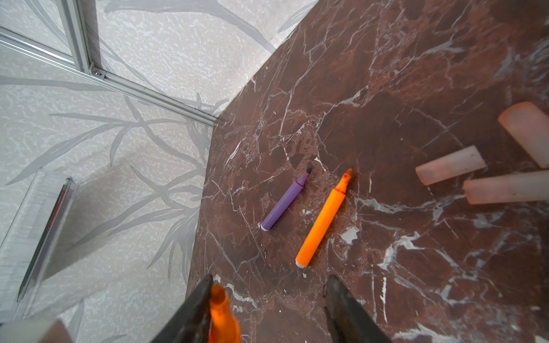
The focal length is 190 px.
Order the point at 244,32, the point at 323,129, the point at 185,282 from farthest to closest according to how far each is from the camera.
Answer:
the point at 185,282 → the point at 244,32 → the point at 323,129

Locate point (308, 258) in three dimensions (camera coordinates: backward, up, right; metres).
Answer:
(-0.227, -0.094, 0.049)

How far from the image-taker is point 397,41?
0.203m

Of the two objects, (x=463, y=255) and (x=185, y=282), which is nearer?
(x=463, y=255)

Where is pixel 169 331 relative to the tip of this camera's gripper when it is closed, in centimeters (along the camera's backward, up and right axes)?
(3.3, 0.4, -3.0)

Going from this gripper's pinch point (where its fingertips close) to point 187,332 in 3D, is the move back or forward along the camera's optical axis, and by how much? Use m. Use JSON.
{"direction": "back", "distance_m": 0.032}

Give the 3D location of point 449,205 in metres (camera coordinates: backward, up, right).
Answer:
(-0.143, -0.022, 0.135)

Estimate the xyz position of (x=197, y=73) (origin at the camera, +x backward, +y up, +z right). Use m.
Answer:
(-0.576, 0.280, -0.208)

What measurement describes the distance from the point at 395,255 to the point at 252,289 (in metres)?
0.232

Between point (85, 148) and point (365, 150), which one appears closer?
point (365, 150)

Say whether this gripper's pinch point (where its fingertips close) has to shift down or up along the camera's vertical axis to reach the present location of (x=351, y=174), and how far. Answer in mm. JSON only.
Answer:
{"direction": "up", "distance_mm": 49}

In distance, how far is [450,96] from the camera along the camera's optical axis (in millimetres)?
156

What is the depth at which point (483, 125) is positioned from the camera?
137mm

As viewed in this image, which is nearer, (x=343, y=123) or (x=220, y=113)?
(x=343, y=123)

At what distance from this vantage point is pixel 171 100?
0.689 m

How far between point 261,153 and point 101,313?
0.596 meters

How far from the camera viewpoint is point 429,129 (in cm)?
16.3

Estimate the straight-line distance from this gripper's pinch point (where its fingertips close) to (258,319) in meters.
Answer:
0.247

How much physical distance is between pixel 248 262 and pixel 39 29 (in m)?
0.732

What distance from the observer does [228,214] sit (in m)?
0.450

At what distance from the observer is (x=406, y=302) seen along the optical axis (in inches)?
5.94

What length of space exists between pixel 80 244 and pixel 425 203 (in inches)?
29.15

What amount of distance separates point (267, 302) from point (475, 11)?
36.2 cm

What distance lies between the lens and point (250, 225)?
365mm

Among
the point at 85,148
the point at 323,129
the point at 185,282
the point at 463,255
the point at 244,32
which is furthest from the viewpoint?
the point at 185,282

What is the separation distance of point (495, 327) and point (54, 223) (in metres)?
0.678

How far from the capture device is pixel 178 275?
0.634 metres
